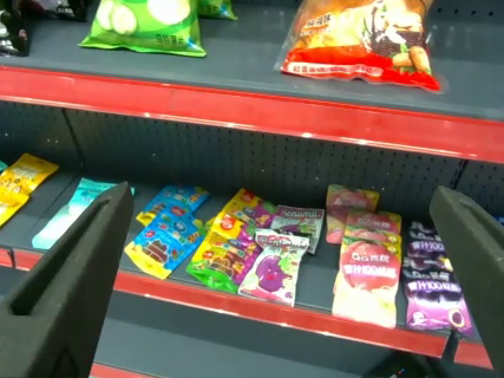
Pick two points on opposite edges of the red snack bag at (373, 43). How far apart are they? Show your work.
Actual size ≈ 15.3 cm
Edge pixels: (287, 43), (424, 43)
Size in pixels = 424 - 287 = 137 px
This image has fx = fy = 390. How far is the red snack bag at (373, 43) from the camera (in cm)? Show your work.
Depth = focal length × actual size / size in pixels = 390 × 15.3 / 137 = 43.6 cm
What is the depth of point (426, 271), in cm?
74.3
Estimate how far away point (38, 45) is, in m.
0.517
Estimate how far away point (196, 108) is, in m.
0.442
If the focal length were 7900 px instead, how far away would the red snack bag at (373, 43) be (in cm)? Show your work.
Depth = focal length × actual size / size in pixels = 7900 × 15.3 / 137 = 882.3 cm
